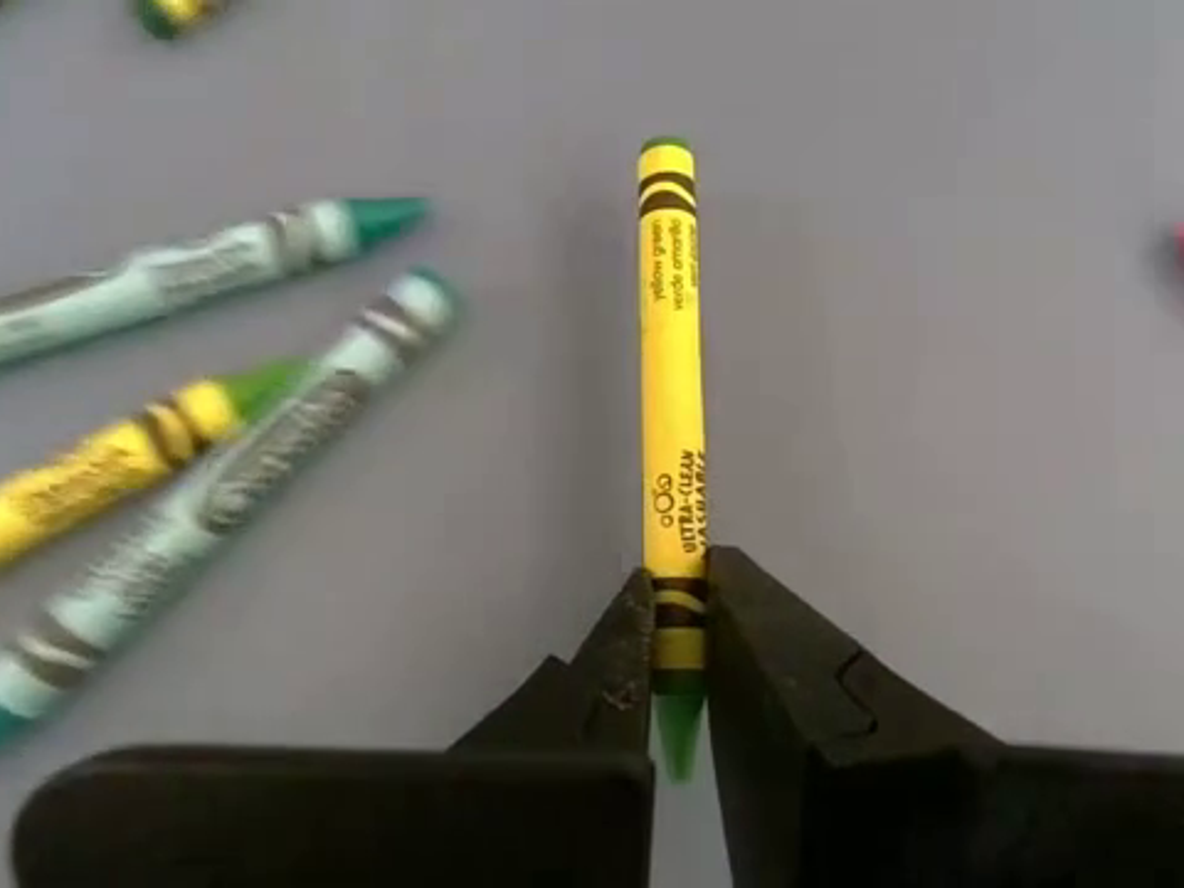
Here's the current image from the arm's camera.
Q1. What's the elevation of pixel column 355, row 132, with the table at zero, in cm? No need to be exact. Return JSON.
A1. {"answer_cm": 0}

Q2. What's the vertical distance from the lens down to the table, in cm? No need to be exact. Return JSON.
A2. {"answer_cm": 11}

